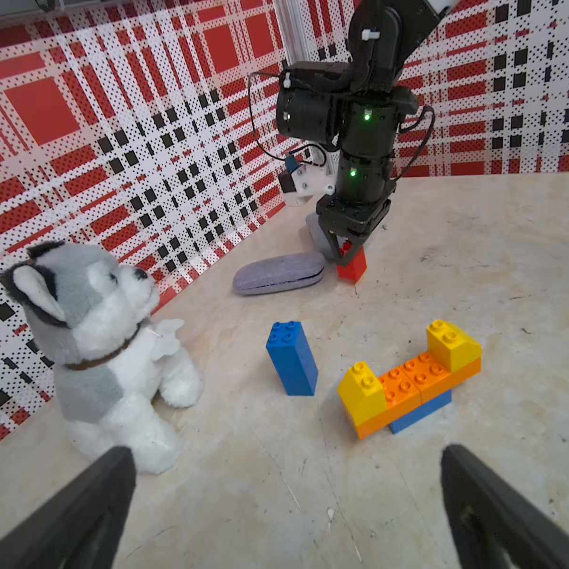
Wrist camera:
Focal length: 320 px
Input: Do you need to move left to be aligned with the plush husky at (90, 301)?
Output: yes
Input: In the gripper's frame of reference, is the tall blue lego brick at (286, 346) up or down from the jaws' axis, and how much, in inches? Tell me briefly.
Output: Go 4.4 inches down.
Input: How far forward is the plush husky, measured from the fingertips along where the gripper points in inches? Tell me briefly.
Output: Roughly 7.3 inches ahead of the tips.
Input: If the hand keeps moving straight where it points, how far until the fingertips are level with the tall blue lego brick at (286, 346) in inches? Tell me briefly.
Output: Approx. 7.6 inches.
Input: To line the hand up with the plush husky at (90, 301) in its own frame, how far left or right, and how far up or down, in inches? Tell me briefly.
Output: You'd move 6.8 inches left and 2.3 inches down.
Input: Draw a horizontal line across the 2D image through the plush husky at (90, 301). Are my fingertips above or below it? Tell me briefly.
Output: In the 2D image, the fingertips are below the plush husky at (90, 301).
